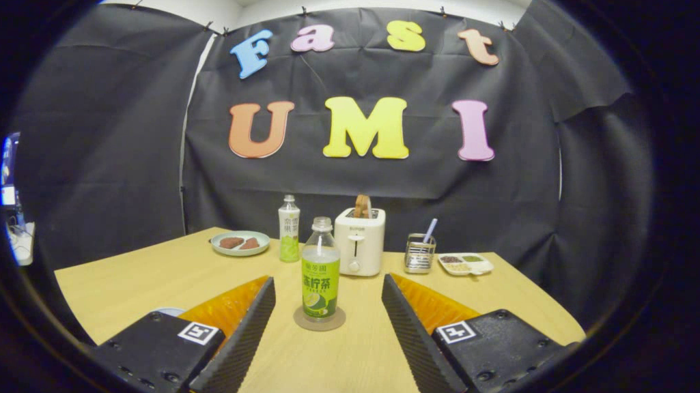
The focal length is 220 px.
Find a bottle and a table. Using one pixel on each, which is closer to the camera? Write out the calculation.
Bottle: at (320, 276), depth ≈ 29.3 cm
Table: at (160, 282), depth ≈ 32.6 cm
Compare the depths: 29.3 < 32.6
Closer to the camera: bottle
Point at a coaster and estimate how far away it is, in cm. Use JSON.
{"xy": [321, 325], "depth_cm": 29.4}
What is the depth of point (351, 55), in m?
0.772
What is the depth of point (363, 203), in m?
0.569
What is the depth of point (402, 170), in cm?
75.6
